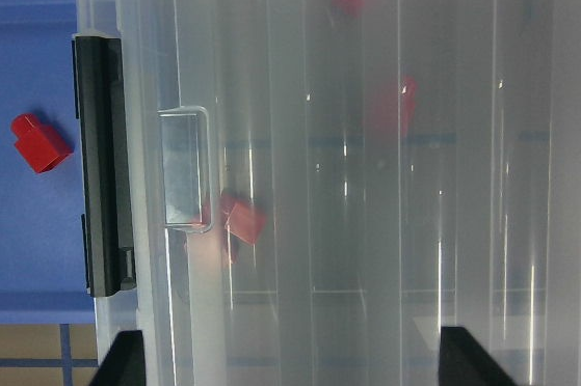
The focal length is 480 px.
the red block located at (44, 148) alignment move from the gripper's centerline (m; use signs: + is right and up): (-0.209, 0.040)
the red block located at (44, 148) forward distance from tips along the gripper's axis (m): 0.297
